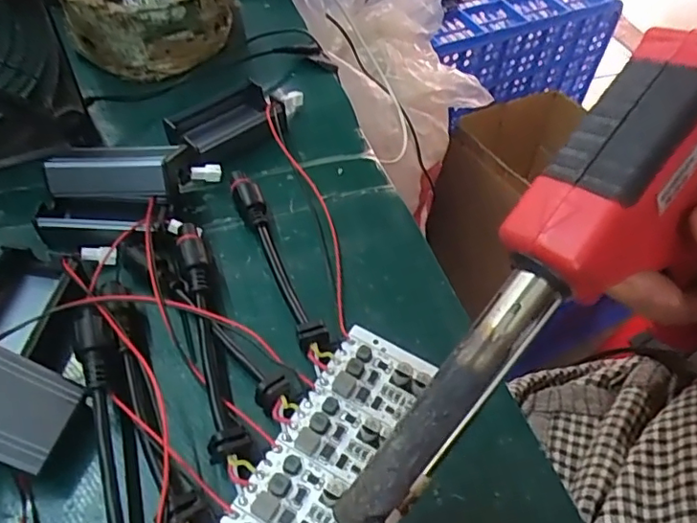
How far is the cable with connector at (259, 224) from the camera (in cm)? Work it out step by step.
Edges: (238, 172), (326, 363)
Physical size ≈ 8.5 cm
Apparent size = √((326 − 238)² + (363 − 172)²) = 210 px
Focal length ≈ 580 px
Distance = focal length × physical size / apparent size = 580 × 8.5 / 210 = 23.5 cm
